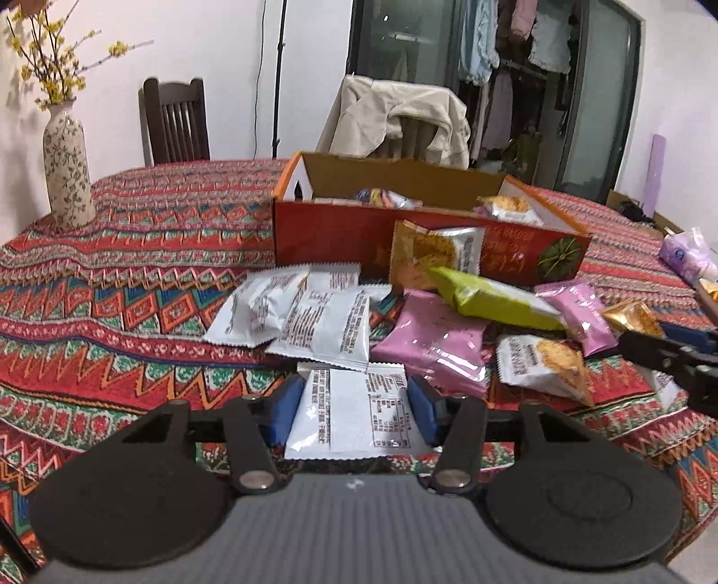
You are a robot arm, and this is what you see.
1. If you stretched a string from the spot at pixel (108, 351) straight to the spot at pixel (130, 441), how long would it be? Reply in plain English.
They're about 0.163 m apart.
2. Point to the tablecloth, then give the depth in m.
(111, 288), 0.252 m
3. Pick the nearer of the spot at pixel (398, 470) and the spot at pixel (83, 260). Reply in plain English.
The spot at pixel (398, 470), I think.
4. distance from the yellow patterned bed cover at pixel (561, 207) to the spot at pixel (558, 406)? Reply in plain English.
I can't spot any yellow patterned bed cover.
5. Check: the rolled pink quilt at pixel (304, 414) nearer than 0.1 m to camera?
There isn't a rolled pink quilt in this view.
